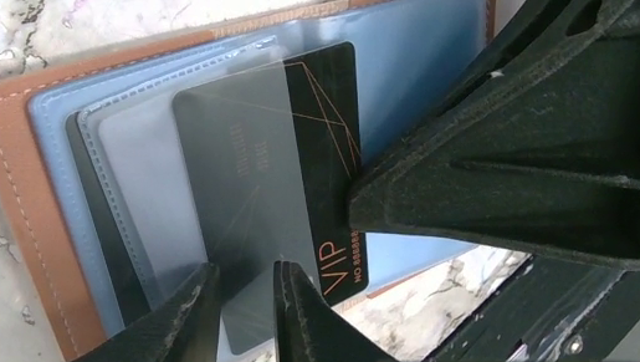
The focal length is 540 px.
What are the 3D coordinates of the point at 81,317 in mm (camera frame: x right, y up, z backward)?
(-60, -34, -129)

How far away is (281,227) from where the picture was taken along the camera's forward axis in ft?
0.52

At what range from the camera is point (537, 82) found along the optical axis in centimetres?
13.3

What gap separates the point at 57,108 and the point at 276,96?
5.6 cm

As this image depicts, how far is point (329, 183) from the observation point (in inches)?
6.41

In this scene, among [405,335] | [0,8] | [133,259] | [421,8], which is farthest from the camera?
[405,335]

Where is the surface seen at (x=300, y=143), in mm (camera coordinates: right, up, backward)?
(-6, 10, -153)

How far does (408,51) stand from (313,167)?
47 millimetres

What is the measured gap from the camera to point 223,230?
0.15m

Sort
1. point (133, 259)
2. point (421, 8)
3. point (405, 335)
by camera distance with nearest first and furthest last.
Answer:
point (133, 259), point (421, 8), point (405, 335)

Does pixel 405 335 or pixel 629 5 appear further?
pixel 405 335

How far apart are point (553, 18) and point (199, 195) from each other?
10.2cm

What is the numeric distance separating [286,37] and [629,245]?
0.11 m

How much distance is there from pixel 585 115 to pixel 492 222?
0.122 ft

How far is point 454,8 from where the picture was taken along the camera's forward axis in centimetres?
17.6

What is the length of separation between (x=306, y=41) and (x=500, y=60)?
0.169 ft

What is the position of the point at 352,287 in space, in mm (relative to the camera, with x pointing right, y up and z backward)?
(11, -36, -183)

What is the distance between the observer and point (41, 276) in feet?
0.40

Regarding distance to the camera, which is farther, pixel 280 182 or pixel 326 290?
pixel 326 290

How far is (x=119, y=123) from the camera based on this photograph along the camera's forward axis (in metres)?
0.12

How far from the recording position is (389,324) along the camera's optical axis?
214 mm

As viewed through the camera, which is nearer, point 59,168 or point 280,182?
point 59,168

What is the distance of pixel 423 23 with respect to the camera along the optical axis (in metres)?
0.17
